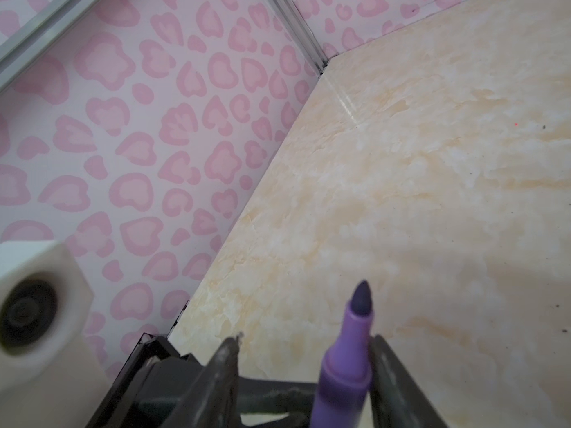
**How far would my fingertips travel in a straight line to get to the purple pen located at x=345, y=375?**
1.9 centimetres

